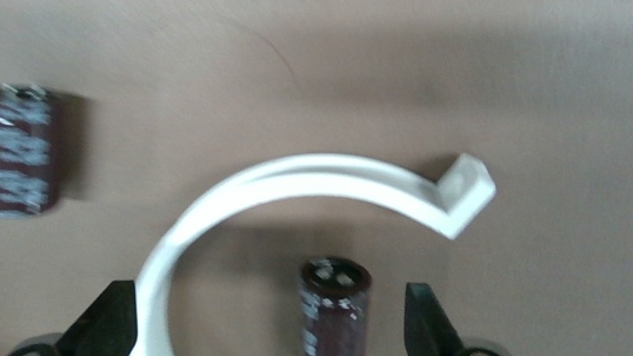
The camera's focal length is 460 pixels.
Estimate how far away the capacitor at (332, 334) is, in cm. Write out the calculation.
True size ~ 2.6 cm
Edge pixels: (301, 334), (366, 336)
Apparent size = sqrt((366 - 301)**2 + (336 - 334)**2) = 65 px
Distance from the camera = focal length * true size / apparent size = 460 * 2.6 / 65 = 18.4 cm
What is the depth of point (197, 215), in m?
0.17
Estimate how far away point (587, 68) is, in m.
0.17
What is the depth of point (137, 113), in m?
0.19
